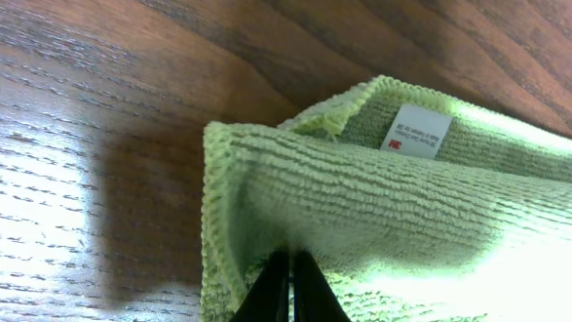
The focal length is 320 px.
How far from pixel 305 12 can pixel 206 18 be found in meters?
0.026

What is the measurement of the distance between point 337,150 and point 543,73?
0.304 ft

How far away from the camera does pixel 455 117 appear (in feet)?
0.334

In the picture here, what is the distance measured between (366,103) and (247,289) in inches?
2.43

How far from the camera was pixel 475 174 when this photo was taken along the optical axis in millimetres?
103

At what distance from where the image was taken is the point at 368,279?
10.4cm

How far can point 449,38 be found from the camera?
3.87 inches

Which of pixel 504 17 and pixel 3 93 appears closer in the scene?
pixel 3 93

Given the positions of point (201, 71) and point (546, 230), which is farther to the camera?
point (546, 230)

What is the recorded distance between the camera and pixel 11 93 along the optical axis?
6.7 cm

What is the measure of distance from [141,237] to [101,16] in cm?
5.4

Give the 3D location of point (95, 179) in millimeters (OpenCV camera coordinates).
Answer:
(-46, 4, 76)

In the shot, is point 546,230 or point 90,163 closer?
point 90,163

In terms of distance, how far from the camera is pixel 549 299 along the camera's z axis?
0.131 meters

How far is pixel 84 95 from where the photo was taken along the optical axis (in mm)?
71

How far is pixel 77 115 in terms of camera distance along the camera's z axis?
7.2 cm

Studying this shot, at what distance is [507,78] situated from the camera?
0.110 meters

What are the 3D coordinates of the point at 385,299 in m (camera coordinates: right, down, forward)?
(0.035, 0.049, 0.112)

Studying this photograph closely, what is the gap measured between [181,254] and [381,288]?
67 millimetres

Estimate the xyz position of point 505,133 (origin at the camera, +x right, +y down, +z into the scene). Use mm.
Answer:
(78, -10, 111)

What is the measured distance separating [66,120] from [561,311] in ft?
0.656
